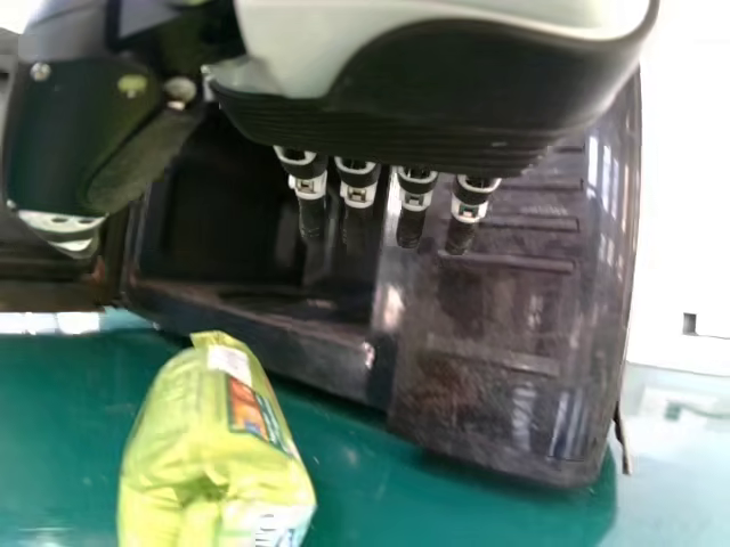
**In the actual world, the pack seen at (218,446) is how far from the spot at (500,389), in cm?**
12.8 cm

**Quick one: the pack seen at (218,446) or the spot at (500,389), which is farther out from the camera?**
the spot at (500,389)

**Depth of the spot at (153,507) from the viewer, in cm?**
8.4 cm

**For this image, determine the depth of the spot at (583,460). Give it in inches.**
6.2 in

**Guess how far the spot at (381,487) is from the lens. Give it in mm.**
172 mm

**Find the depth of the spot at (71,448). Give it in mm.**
149 mm

